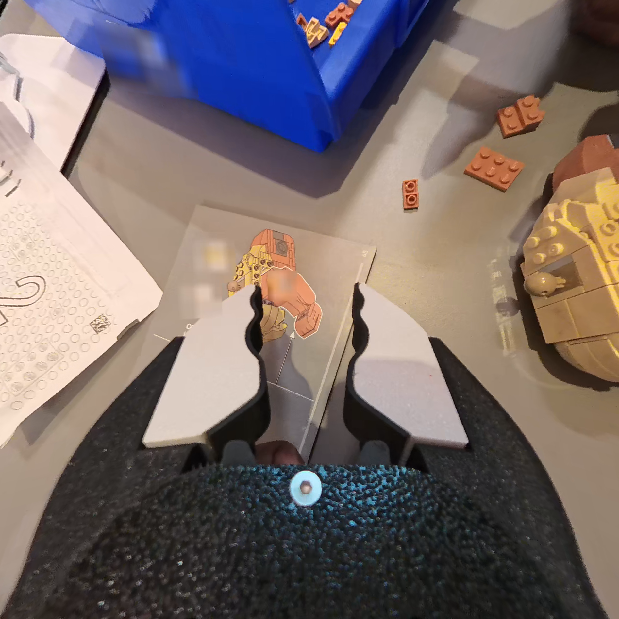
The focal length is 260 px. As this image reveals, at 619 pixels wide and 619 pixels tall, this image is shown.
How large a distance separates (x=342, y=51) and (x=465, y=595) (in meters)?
0.177

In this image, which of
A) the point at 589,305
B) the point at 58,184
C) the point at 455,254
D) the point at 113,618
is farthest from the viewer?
the point at 58,184

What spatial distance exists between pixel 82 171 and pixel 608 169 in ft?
1.078

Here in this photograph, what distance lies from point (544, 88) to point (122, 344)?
0.302 metres

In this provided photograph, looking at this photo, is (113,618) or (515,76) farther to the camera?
(515,76)

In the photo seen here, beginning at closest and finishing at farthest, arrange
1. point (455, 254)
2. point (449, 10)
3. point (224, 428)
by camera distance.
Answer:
1. point (224, 428)
2. point (455, 254)
3. point (449, 10)

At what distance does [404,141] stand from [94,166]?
238mm

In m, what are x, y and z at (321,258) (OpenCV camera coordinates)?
(0.007, -0.031, 0.158)

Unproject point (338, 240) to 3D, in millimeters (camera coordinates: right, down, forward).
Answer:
(17, -41, 157)

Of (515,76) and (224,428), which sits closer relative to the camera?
(224,428)

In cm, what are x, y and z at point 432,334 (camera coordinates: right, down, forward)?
(6.6, 1.4, 14.1)

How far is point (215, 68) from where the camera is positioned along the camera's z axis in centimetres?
14.1

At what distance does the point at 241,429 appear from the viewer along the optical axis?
68mm

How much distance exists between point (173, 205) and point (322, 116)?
0.406 feet

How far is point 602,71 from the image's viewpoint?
141 millimetres

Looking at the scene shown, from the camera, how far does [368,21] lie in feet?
0.385

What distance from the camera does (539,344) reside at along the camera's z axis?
0.129m

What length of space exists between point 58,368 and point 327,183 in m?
0.215

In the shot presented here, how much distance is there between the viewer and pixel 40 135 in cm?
22.7

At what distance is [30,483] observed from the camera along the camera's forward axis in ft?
0.596

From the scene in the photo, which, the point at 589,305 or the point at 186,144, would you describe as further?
the point at 186,144

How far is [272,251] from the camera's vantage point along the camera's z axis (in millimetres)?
165

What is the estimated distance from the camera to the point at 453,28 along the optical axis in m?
0.163
